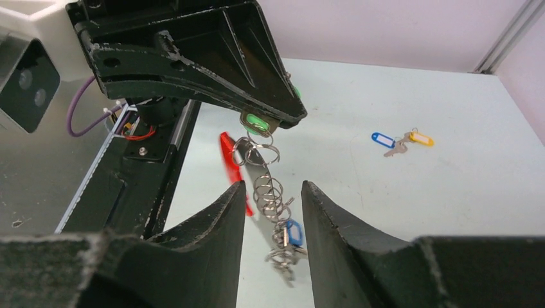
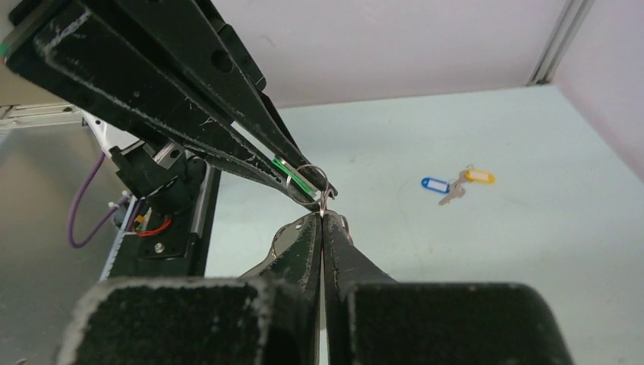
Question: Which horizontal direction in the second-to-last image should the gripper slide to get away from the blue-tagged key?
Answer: left

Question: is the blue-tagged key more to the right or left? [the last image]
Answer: right

